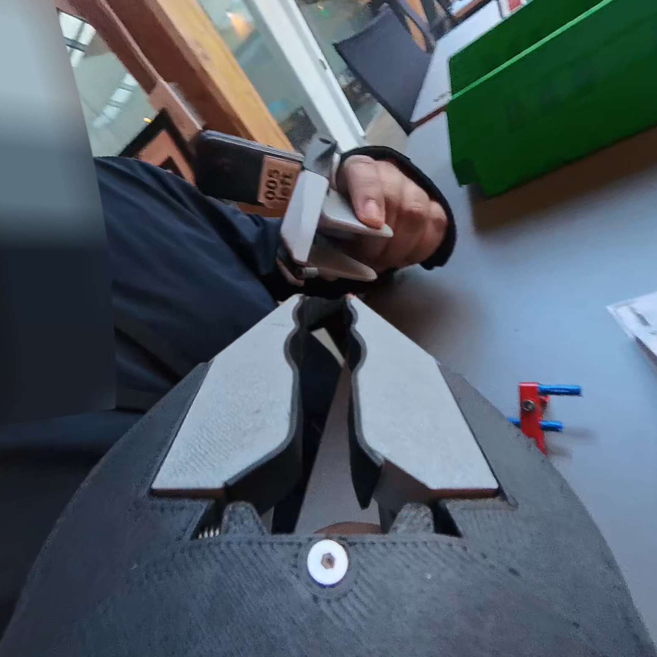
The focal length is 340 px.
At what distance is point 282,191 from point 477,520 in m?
0.271

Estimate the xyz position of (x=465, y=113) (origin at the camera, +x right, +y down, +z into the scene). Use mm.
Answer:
(115, -180, 283)

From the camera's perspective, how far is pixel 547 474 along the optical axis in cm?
6.7

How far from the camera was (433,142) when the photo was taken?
56.6cm

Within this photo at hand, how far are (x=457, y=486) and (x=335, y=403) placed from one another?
20.3 cm

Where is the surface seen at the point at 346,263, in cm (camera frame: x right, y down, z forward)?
(1.1, -4.0, 20.4)

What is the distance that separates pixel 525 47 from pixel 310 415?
0.482m

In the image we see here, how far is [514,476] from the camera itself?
6.6 cm

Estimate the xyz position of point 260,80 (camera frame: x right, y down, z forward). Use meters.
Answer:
(-0.789, -2.902, 3.955)

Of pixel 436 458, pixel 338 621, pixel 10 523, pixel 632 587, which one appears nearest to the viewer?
pixel 338 621

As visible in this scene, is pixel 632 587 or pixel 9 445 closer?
pixel 632 587

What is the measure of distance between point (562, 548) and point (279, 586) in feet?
0.151

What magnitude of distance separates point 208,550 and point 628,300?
0.231 m

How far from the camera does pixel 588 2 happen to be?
356 mm

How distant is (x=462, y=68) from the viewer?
16.54 inches

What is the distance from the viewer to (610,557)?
0.055 metres

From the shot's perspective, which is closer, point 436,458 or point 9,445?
point 436,458

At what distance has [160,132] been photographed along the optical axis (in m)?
0.690

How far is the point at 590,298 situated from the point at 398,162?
0.154 metres

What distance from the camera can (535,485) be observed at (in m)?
0.065

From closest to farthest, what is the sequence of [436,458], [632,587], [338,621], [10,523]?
[338,621] → [436,458] → [632,587] → [10,523]

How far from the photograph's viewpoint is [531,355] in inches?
7.69
